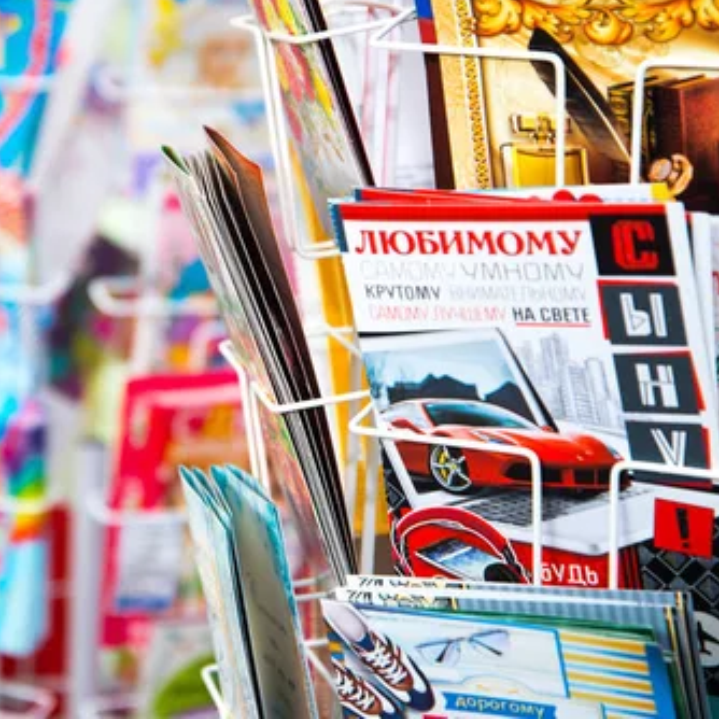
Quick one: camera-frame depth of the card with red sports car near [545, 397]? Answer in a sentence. In this image, the depth of the card with red sports car near [545, 397] is roughly 746 millimeters.
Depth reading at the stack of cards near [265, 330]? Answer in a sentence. From the viewpoint of this photo, the stack of cards near [265, 330] is 815 millimeters away.
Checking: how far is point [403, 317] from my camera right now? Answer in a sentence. Point [403, 317] has a depth from the camera of 767 millimeters.
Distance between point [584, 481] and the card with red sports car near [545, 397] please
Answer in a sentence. The Euclidean distance from point [584, 481] to the card with red sports car near [545, 397] measures 31 millimeters.
